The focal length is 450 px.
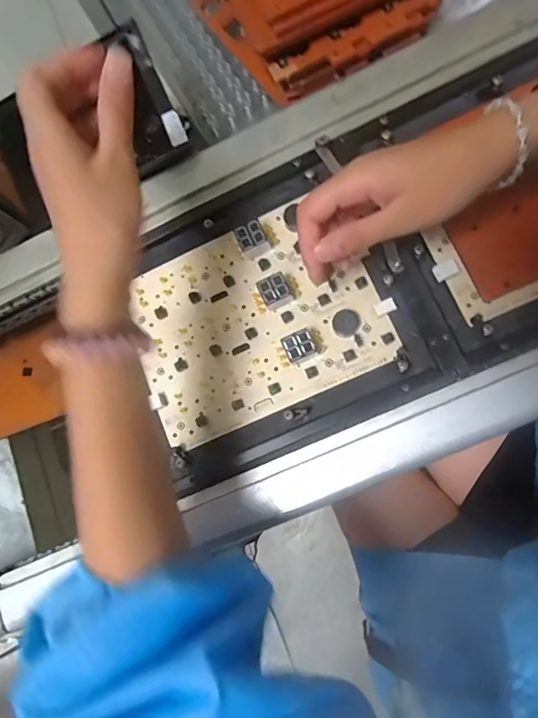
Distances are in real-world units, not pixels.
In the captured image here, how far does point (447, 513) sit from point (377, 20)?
522 millimetres

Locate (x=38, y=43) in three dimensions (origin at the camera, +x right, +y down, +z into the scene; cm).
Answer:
(-85.5, -116.7, 172.2)

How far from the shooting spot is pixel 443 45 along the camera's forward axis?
40.7 centimetres

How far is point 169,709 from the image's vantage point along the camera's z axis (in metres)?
0.205

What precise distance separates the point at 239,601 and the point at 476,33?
49.3 centimetres

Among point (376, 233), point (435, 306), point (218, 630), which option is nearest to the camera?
point (218, 630)

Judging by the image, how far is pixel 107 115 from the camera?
0.255 m

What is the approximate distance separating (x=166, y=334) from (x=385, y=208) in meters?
0.221

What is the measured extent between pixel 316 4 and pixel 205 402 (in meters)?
0.356

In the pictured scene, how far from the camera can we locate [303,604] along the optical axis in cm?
103.1

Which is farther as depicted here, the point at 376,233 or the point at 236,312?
the point at 236,312

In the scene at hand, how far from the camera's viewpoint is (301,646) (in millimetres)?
1011

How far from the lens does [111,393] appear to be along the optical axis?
0.241m

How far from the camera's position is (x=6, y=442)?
1.795 feet

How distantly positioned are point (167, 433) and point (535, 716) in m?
0.307

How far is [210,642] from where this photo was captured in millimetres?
215

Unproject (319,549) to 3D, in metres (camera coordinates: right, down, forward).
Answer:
(0.120, 0.452, 1.048)

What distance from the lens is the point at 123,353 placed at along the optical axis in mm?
243

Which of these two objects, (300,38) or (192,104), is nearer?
(300,38)

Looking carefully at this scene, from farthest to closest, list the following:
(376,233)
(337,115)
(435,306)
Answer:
(337,115) → (435,306) → (376,233)

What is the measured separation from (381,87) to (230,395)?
0.993ft

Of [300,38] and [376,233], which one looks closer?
[376,233]

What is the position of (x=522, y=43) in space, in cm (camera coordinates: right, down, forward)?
(21.7, -26.9, 38.9)
